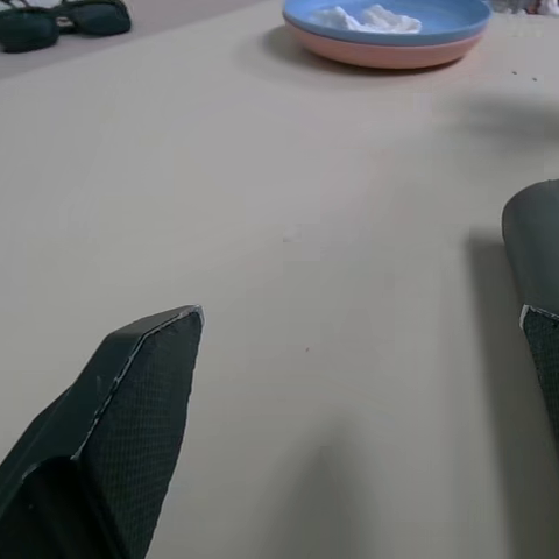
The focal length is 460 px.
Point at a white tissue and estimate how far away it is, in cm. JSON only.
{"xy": [379, 20], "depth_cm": 45.5}
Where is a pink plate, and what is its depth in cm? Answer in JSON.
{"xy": [352, 52], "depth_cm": 37.4}
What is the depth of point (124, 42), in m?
0.467
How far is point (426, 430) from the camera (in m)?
0.149
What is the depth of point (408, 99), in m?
0.350
